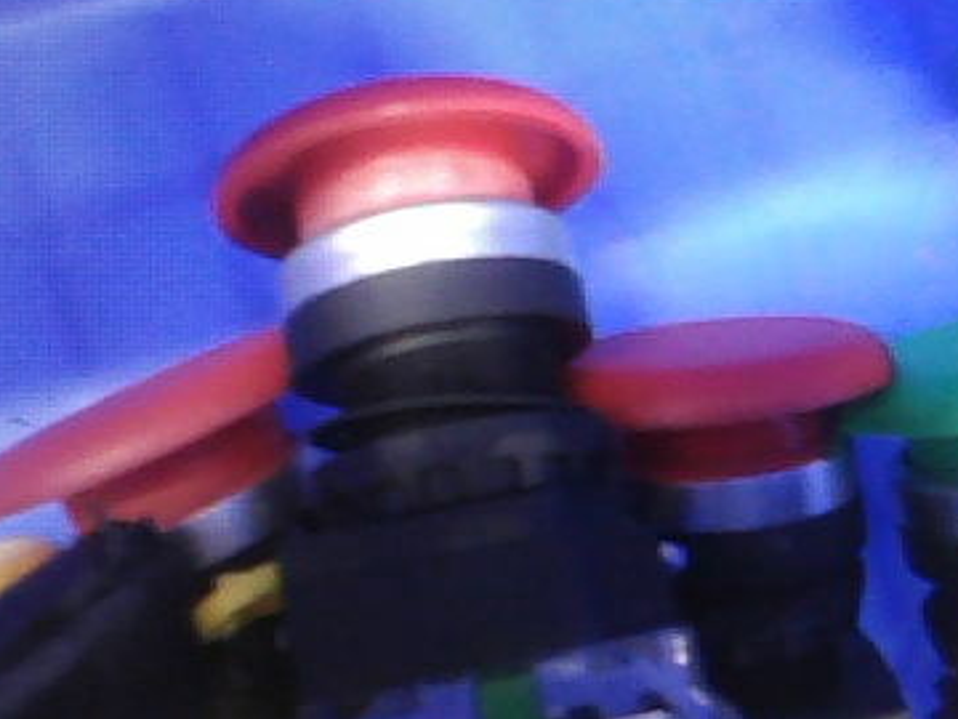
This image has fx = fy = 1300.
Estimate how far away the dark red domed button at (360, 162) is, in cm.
12.2
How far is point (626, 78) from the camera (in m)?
0.163
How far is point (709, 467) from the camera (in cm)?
13.3
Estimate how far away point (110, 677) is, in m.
0.090
